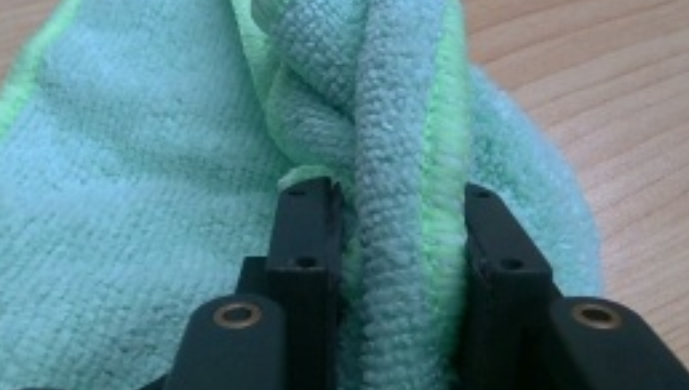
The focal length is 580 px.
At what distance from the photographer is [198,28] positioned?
15.2 centimetres

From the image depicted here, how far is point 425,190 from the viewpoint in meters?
0.091

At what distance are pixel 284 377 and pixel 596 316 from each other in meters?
0.042

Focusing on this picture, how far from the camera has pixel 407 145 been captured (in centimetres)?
9.2

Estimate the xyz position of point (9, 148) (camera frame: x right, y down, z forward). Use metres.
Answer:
(-0.068, -0.009, 0.119)

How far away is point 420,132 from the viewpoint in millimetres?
94

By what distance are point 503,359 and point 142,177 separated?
8.1cm

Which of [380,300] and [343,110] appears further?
[343,110]

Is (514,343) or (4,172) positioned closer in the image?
(514,343)

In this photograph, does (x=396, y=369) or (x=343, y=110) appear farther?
(x=343, y=110)

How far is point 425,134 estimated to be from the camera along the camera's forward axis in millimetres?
94

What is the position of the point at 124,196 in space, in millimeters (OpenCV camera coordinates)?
(-44, 0, 116)

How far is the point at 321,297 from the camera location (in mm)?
79

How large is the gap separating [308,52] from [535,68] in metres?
0.091

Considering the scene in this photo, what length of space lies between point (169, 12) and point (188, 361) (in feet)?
0.379

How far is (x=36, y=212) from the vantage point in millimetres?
107

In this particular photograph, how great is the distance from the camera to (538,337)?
79mm

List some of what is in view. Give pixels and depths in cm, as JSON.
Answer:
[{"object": "cloth", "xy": [73, 249], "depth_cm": 10.3}]
